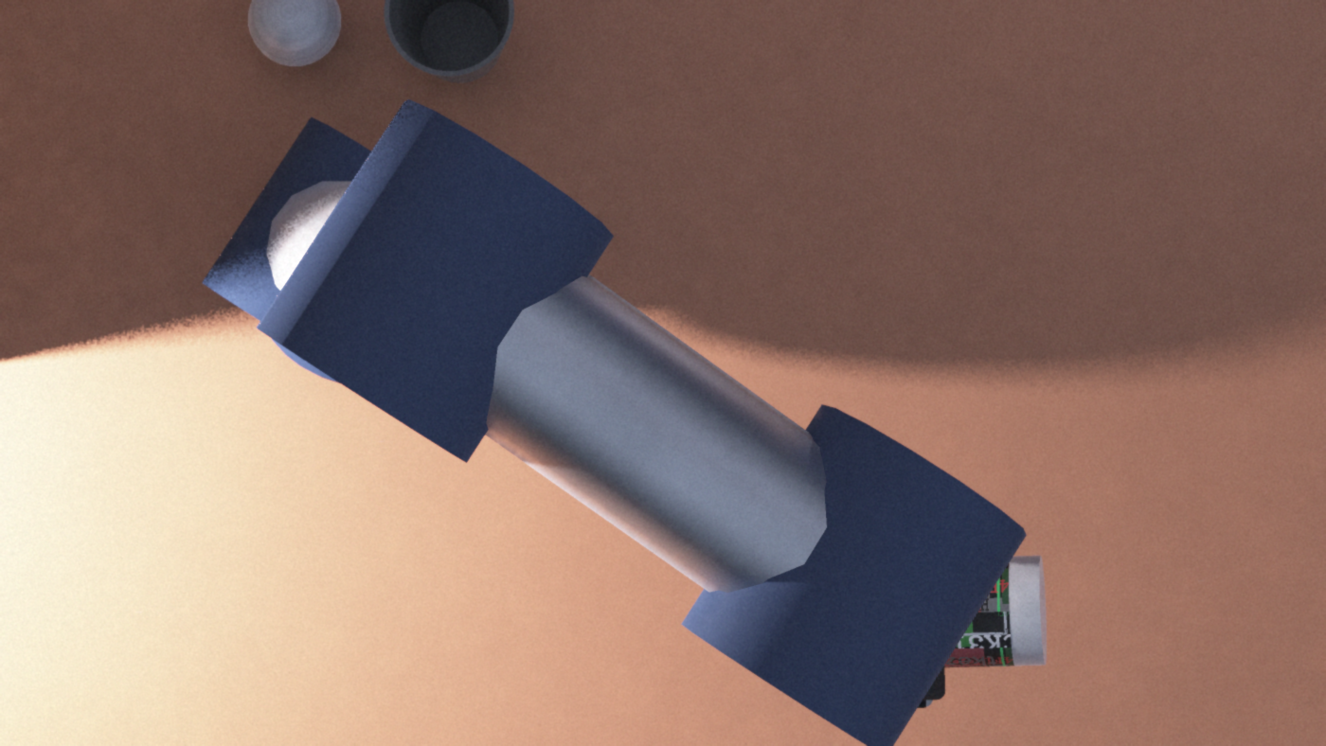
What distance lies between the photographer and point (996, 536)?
42.13 inches

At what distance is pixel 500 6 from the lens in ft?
5.249

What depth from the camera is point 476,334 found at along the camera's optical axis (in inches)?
40.31

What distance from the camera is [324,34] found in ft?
5.265

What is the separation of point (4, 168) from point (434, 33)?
0.921 feet

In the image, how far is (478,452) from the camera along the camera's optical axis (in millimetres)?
1633

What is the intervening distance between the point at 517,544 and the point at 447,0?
34.2 centimetres

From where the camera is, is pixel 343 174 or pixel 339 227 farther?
pixel 343 174

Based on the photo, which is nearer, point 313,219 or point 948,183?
point 313,219

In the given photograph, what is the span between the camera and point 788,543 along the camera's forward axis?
1057 mm

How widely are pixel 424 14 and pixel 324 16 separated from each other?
68 mm

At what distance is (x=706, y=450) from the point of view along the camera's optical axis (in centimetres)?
104.9

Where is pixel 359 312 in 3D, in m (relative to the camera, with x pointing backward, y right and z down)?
(-1.015, -0.117, -0.023)

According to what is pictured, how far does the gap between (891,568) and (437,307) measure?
20.9 cm

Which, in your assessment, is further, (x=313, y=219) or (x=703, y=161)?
(x=703, y=161)

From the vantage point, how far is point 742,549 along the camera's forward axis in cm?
105.8

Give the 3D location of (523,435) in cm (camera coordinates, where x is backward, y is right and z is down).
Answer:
(-105.2, -5.6, 2.5)
